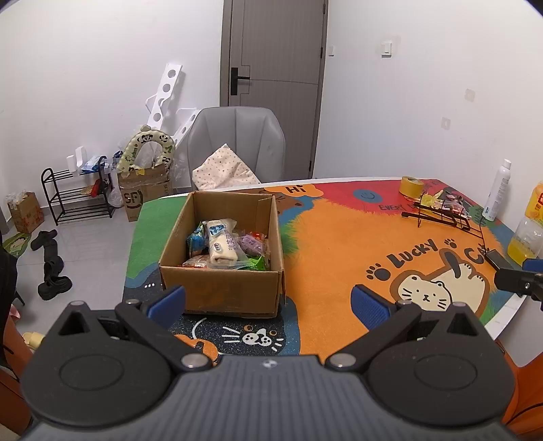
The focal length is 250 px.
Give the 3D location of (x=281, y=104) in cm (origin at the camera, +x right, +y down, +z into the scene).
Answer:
(10.6, -105.3, 200.3)

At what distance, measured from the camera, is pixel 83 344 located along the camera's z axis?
0.054 meters

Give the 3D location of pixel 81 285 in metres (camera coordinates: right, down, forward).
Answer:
(-1.184, 0.370, 1.248)

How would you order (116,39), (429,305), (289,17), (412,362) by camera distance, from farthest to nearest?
1. (289,17)
2. (116,39)
3. (429,305)
4. (412,362)

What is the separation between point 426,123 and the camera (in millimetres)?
1034

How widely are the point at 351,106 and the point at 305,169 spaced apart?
0.872m

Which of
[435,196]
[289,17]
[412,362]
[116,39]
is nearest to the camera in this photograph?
[412,362]

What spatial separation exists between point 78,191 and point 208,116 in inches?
61.75

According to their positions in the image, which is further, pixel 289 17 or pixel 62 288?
pixel 289 17

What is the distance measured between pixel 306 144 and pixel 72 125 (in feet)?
7.007

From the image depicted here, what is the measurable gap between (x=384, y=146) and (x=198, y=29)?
5.333 ft

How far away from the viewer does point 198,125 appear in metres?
1.112

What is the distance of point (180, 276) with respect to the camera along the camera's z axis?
0.976 ft

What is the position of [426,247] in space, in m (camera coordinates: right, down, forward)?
(0.377, 0.051, 0.524)

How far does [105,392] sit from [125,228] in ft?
6.703

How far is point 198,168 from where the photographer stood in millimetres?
1126

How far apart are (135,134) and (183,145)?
45.7 centimetres

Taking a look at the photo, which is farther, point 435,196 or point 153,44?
point 153,44

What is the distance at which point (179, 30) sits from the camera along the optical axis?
1416 mm

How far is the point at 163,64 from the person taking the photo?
1536 mm

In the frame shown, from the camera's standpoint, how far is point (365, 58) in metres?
1.349

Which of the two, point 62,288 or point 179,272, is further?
point 62,288

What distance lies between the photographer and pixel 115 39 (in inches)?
50.24
